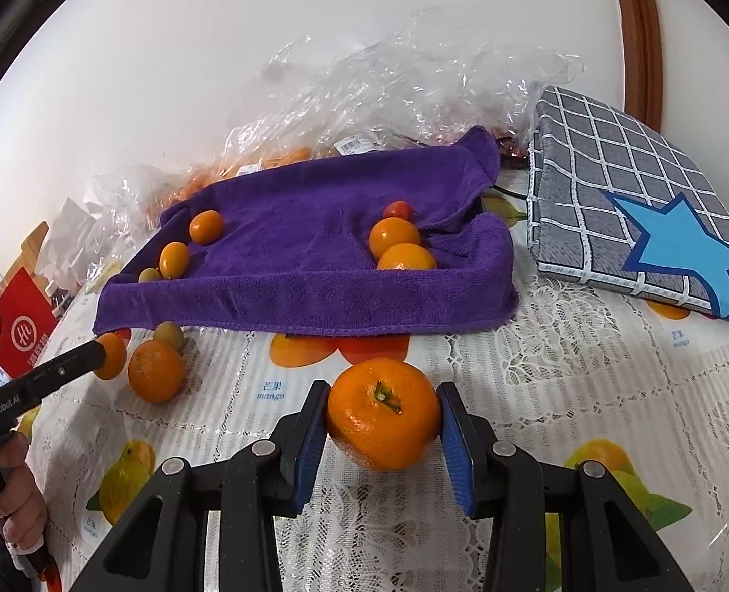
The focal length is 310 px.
**distance camera the large orange @ 384,414
1: 9.4 centimeters
2: 5.1 centimeters**
1

**Depth estimate for the point at 337,210, please.
1: 28.0 centimeters
2: 9.8 centimeters
3: 19.7 centimeters
4: 13.9 centimeters**
1

**Find the real distance, not the image one, between the towel @ 302,261 and the fruit-print tablecloth @ 554,371.
1: 8.8 centimeters
2: 26.7 centimeters
3: 18.4 centimeters
4: 12.7 centimeters**
3

